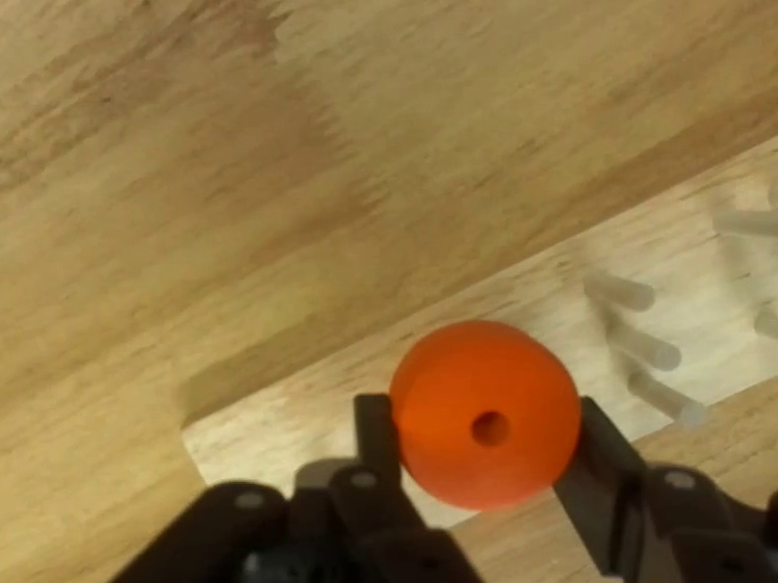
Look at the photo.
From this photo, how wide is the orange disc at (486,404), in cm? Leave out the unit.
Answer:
3.6
